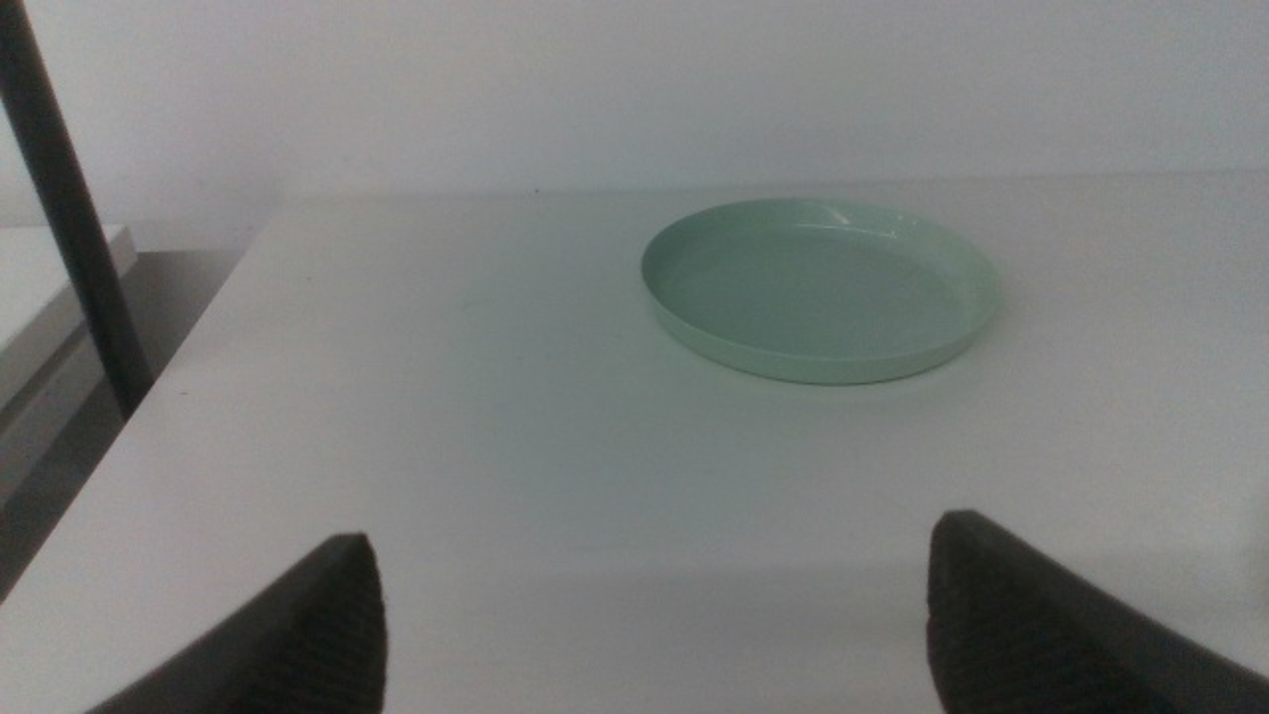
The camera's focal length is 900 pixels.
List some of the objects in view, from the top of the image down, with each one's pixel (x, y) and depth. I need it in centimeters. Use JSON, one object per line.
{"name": "black metal pole", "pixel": [26, 92], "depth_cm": 35.5}
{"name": "green round tray", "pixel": [796, 290], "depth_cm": 50.1}

